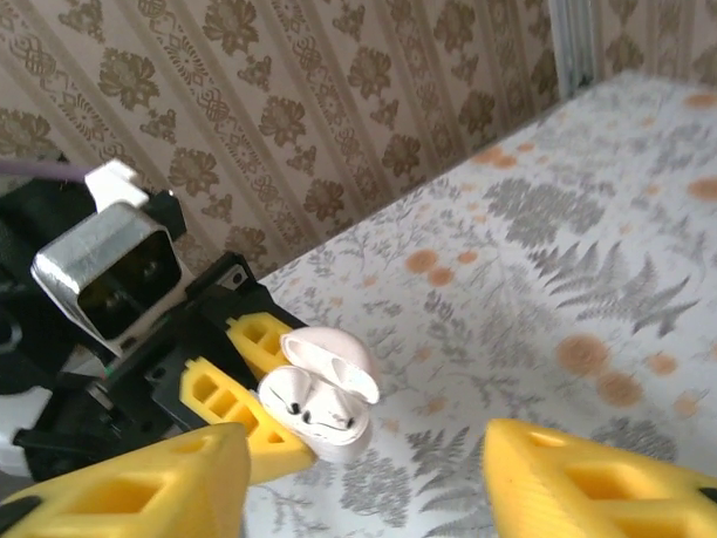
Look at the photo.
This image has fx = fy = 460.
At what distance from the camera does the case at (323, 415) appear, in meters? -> 0.169 m
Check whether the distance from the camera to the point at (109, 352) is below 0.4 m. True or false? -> true
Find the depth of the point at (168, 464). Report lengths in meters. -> 0.072 m
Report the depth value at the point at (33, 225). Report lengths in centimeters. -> 22.3 cm
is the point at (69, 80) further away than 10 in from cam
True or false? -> true
